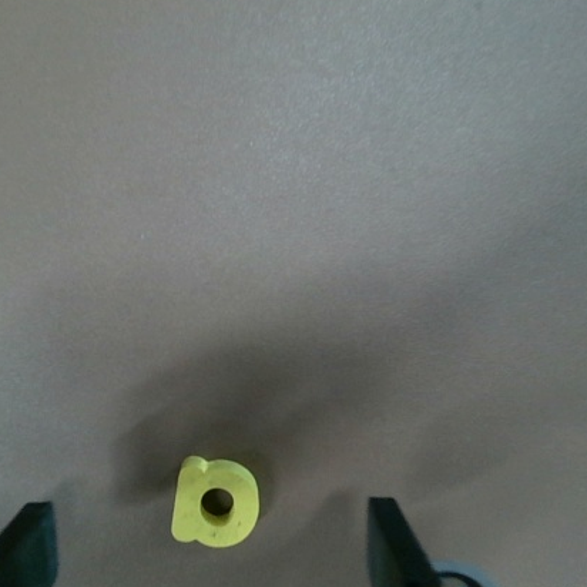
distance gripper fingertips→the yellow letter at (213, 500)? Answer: 0.5 centimetres
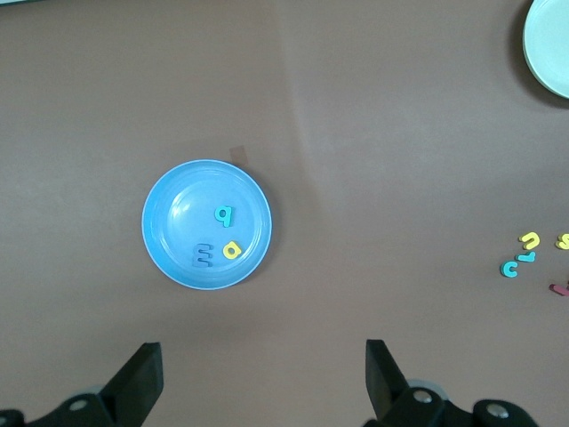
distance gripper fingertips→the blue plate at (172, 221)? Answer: 41.6 centimetres
